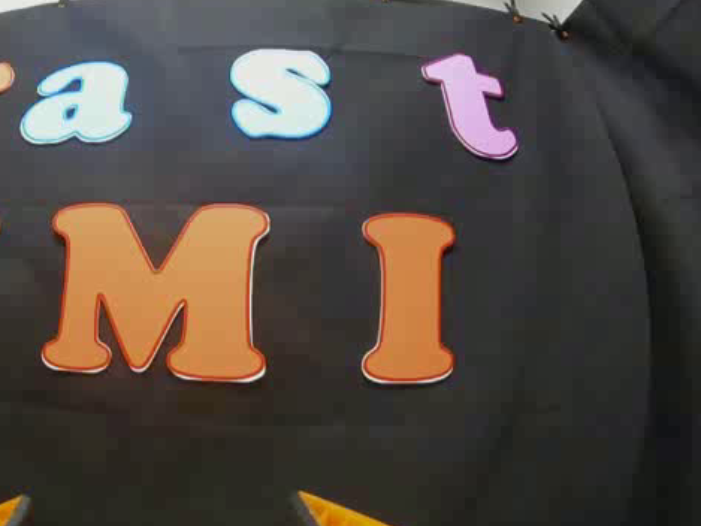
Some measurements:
checking depth order, the spot at 360,411 or the spot at 106,50 nearer the camera?
spot at 360,411
So is the spot at 120,501 further from the camera than 100 centimetres, would you say? Yes or no?
No
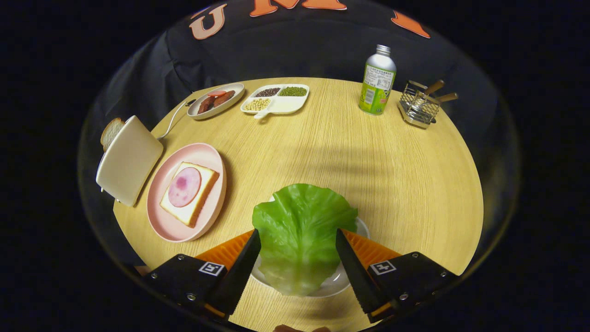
checking depth order, the green lettuce leaf at 299,231 or the spot at 396,212 nearer the camera?
green lettuce leaf at 299,231
So is the spot at 188,212 further from the camera than 36 centimetres, would you say? Yes or no?
No
